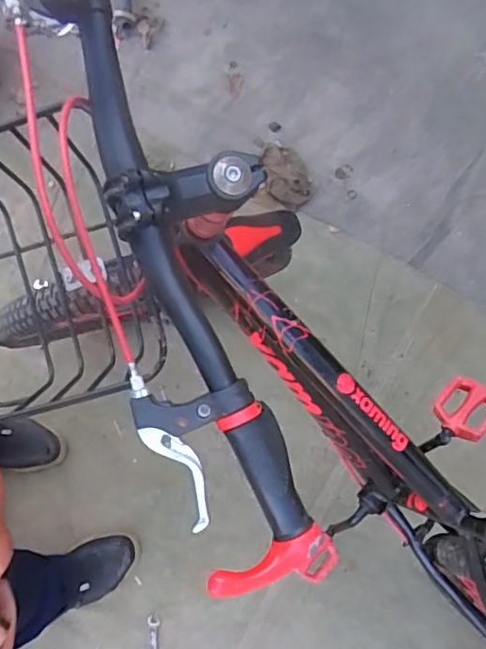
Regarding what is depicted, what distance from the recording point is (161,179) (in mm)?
421

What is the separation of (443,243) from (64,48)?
1018mm

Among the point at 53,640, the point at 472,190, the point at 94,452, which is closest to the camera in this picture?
the point at 53,640

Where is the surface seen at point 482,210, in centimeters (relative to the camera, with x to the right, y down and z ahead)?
(50.3, -23.5, 126.7)

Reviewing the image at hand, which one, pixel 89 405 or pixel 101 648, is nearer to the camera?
pixel 101 648

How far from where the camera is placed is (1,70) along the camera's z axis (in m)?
1.38

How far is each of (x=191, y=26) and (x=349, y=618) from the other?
132.8cm

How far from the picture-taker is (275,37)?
1.39 metres

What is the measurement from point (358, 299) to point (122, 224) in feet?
2.86

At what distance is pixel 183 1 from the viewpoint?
1439mm

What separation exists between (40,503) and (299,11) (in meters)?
1.23

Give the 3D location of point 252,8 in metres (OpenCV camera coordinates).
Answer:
(0.018, -0.736, 1.431)

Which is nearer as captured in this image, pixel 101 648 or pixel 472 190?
pixel 101 648

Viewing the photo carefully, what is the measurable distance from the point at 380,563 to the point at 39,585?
2.015 feet

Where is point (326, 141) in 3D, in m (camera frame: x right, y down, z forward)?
(0.180, -0.398, 1.327)

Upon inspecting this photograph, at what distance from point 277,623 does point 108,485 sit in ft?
1.34

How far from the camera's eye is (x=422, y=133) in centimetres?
130.8

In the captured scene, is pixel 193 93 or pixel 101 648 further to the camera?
pixel 193 93

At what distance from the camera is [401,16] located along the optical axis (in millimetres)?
1379

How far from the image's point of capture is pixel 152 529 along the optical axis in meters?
1.09

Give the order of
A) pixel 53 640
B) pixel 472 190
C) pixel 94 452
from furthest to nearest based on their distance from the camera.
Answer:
1. pixel 472 190
2. pixel 94 452
3. pixel 53 640

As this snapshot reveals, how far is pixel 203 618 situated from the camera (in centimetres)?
103.5

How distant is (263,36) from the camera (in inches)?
55.37
